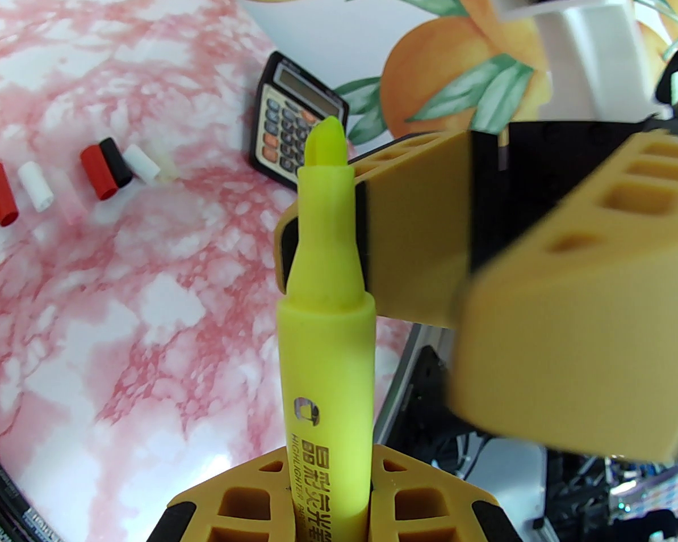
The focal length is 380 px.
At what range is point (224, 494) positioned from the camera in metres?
0.06

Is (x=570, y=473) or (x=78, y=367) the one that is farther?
(x=570, y=473)

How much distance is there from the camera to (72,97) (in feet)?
0.71

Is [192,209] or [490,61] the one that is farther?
[490,61]

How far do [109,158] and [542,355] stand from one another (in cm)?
27.4

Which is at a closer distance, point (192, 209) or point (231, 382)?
point (231, 382)

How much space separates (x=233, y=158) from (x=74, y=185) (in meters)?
0.17

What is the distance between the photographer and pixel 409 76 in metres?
0.53

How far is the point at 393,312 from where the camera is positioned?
0.306 feet

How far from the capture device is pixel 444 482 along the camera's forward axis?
0.07 meters

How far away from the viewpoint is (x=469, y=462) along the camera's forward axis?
444mm

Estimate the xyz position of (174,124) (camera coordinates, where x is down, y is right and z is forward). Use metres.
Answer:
(-0.129, -0.144, 0.296)

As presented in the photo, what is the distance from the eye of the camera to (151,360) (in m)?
0.21

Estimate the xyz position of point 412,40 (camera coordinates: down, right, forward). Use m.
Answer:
(-0.350, 0.113, 0.494)

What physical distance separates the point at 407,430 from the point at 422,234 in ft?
1.04

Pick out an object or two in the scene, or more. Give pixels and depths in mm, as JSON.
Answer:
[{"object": "yellow pen", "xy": [325, 331], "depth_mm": 52}]

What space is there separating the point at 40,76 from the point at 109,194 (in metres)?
0.13

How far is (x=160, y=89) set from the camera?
29.7 centimetres
